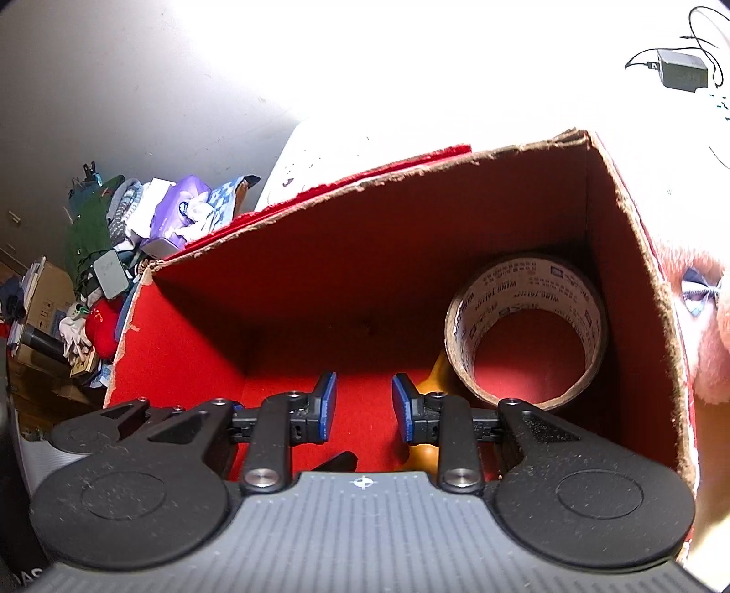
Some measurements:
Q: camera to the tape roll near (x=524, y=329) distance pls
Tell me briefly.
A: 207 mm, roughly.
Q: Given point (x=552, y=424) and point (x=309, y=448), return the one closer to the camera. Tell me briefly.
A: Point (x=552, y=424) is nearer the lens.
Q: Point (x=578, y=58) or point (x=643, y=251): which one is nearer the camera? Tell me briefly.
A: Point (x=643, y=251), it seems.
